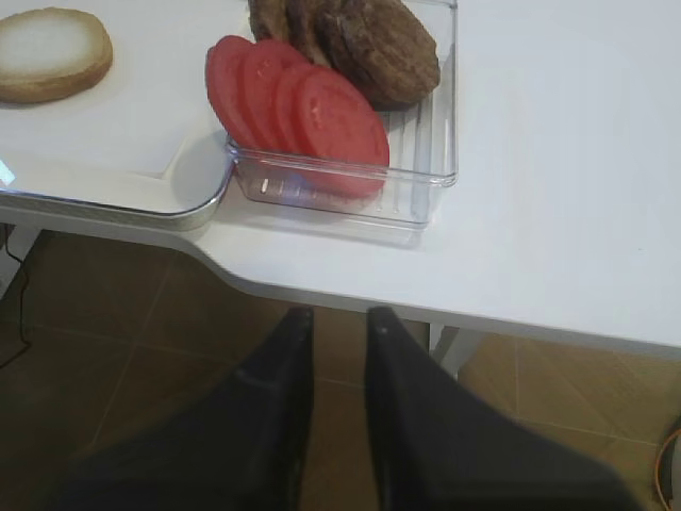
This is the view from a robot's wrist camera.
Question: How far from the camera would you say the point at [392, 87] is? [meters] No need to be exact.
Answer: 0.35 m

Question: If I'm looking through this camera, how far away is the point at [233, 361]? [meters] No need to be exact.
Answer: 1.08 m

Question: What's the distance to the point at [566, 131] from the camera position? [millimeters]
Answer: 395 mm

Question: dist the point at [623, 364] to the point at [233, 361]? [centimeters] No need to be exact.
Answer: 83 cm

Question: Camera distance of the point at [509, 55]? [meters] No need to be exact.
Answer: 0.44 m

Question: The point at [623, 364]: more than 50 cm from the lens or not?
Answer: yes

